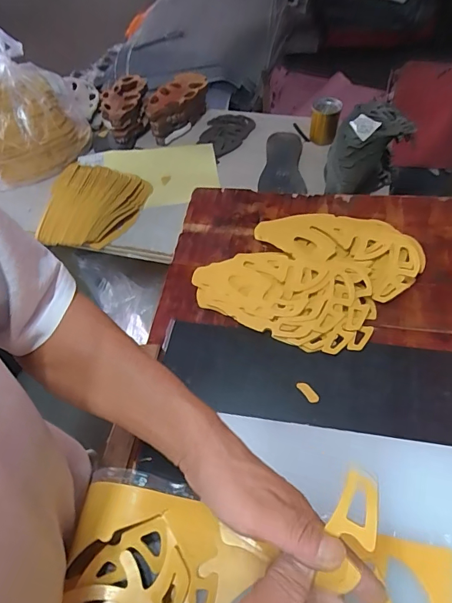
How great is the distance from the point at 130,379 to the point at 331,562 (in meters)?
0.196

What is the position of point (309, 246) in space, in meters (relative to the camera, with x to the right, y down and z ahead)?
(0.137, -0.090, 0.681)

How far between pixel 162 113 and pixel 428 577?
1133mm

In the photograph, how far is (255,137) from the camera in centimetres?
120.7

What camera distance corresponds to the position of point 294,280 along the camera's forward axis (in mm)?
638

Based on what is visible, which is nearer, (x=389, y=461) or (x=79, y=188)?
(x=389, y=461)

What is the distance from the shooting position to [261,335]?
0.613m

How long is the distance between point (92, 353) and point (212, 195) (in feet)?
1.787

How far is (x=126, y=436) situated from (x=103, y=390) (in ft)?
0.672

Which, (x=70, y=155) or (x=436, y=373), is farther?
(x=70, y=155)

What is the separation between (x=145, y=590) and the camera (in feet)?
1.388

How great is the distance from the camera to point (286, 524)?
271 mm

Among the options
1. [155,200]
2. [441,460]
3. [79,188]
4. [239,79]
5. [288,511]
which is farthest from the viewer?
[239,79]

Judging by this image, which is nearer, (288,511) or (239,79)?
(288,511)

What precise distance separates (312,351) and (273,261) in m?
0.158

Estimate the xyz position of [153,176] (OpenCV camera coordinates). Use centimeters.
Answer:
(-18.7, -32.0, 106.8)

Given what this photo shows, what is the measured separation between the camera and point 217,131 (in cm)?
117.1

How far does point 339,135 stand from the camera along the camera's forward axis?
0.851 meters

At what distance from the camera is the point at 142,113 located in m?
1.130

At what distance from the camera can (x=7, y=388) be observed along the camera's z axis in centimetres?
32.1

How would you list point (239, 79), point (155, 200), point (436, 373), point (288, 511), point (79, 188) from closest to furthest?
point (288, 511) → point (436, 373) → point (79, 188) → point (155, 200) → point (239, 79)

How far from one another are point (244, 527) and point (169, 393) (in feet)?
0.377

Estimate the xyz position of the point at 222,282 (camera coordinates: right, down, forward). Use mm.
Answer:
(-5, -30, 653)
